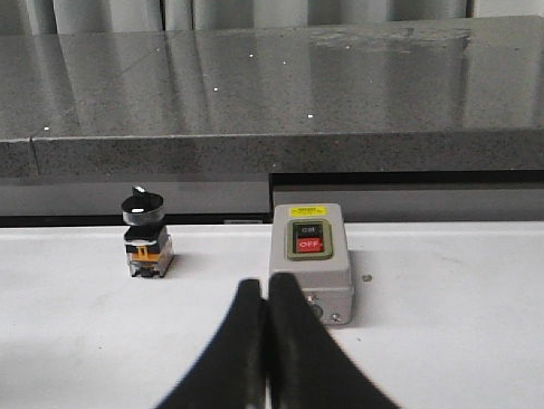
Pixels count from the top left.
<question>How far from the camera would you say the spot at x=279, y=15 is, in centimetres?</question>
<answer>108.7 centimetres</answer>
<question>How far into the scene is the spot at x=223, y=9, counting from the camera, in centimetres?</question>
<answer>108.3 centimetres</answer>
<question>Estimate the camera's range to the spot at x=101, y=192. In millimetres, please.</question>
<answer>545 millimetres</answer>
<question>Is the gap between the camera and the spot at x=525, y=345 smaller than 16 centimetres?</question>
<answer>no</answer>
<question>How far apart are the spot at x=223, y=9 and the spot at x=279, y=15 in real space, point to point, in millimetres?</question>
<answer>113 millimetres</answer>
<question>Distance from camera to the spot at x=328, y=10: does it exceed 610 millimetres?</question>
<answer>yes</answer>
